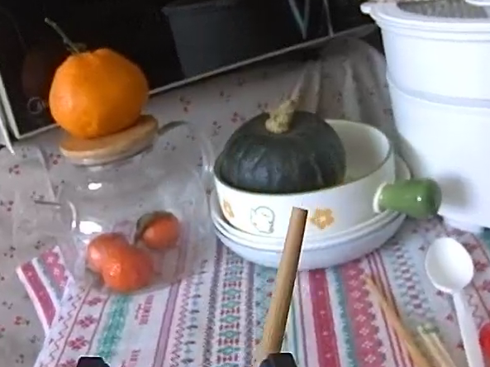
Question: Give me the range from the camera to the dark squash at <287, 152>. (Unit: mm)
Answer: 468 millimetres

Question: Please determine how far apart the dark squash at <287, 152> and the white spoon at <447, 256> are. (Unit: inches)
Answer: 5.8 inches

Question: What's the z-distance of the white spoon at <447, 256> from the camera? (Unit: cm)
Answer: 43.4 centimetres

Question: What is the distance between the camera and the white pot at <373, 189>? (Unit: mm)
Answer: 453 millimetres

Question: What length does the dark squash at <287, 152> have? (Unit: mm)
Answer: 100 millimetres

